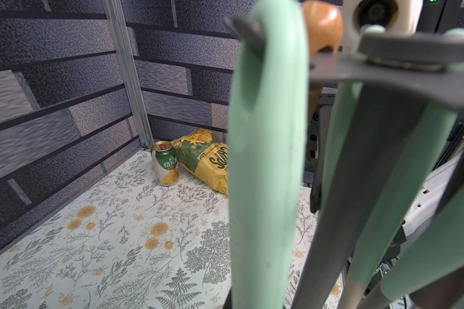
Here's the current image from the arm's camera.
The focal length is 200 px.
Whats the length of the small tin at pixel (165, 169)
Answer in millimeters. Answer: 125mm, roughly.
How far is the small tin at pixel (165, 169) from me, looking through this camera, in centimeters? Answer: Maybe 57.8cm.
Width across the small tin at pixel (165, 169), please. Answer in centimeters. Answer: That'd be about 6.5cm.
